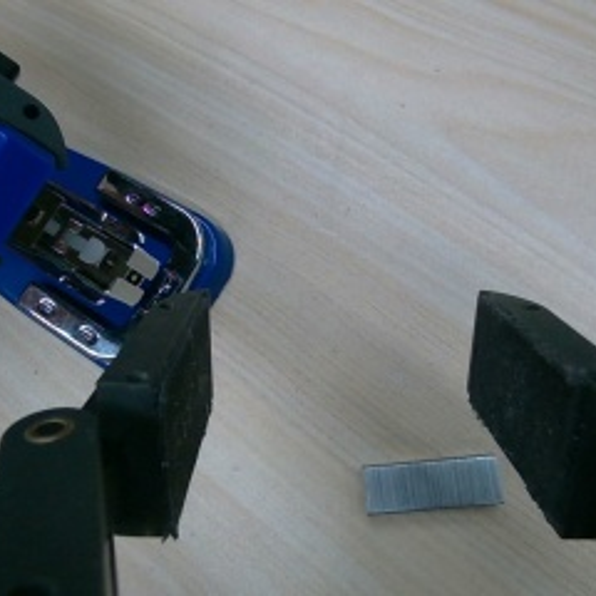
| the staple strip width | 1.3 centimeters. |
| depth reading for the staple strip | 14.3 centimeters. |
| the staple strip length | 3.6 centimeters. |
